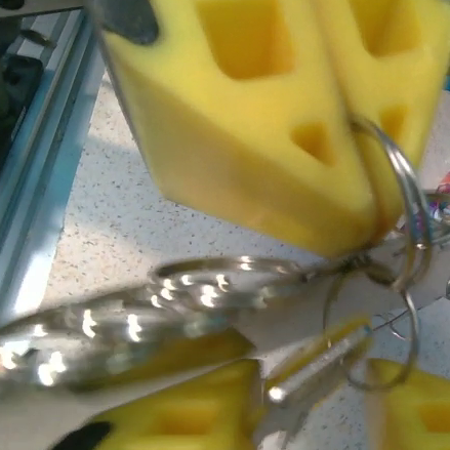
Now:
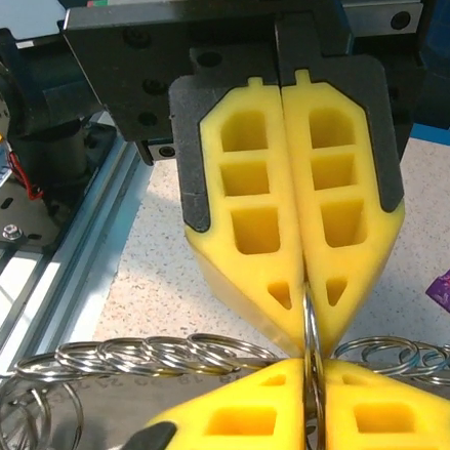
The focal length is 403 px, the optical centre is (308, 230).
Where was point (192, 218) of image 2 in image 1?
moved
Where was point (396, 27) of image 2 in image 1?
moved
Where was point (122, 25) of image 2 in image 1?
moved
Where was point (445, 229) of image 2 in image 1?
hidden
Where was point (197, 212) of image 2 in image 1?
moved
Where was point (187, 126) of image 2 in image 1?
moved
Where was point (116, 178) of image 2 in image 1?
[49, 121]
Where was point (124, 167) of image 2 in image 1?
[57, 108]
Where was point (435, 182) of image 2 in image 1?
hidden
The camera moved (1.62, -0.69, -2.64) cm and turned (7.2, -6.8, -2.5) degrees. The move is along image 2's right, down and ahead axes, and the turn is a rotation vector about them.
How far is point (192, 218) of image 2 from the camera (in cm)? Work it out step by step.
Same point in image 1: it moved, so can't triangulate
Depth ≈ 8.9 cm
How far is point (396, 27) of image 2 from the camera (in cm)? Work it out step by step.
Same point in image 1: it moved, so can't triangulate
Depth ≈ 12.4 cm
